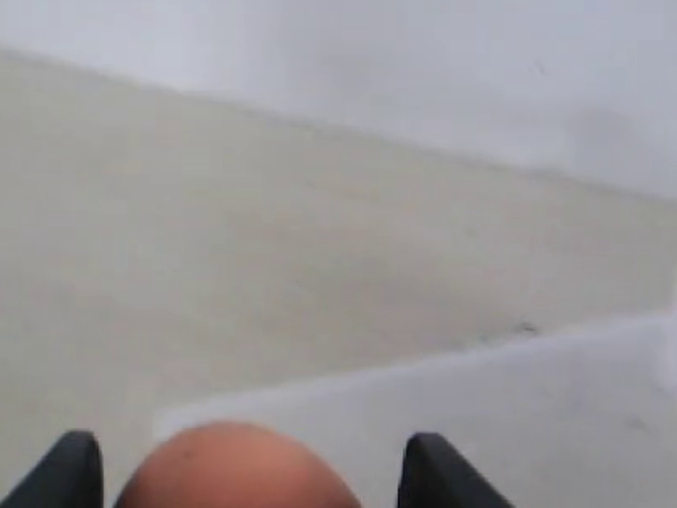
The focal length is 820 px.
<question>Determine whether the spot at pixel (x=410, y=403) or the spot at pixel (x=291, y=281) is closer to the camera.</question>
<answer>The spot at pixel (x=410, y=403)</answer>
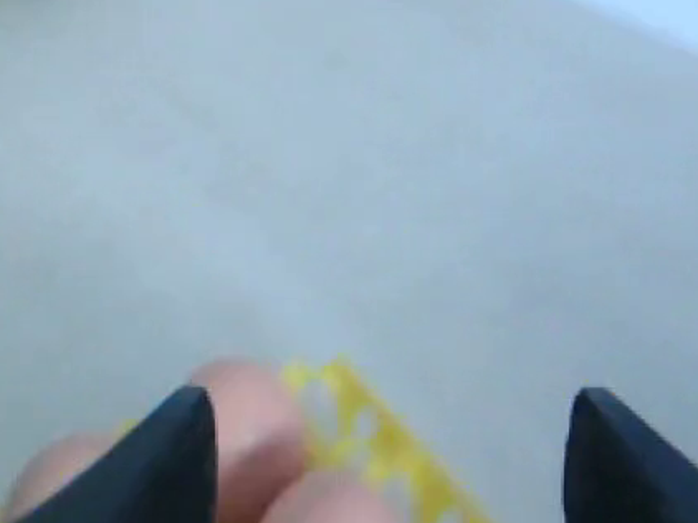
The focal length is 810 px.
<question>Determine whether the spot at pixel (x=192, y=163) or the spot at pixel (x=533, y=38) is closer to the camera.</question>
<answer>The spot at pixel (x=192, y=163)</answer>
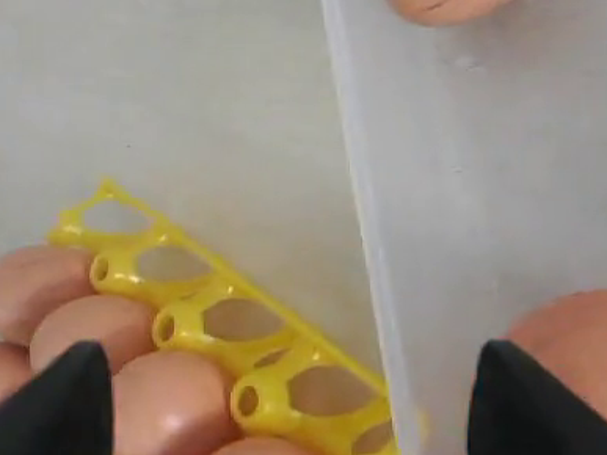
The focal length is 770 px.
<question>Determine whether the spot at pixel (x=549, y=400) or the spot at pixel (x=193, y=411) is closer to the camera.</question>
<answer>The spot at pixel (x=549, y=400)</answer>
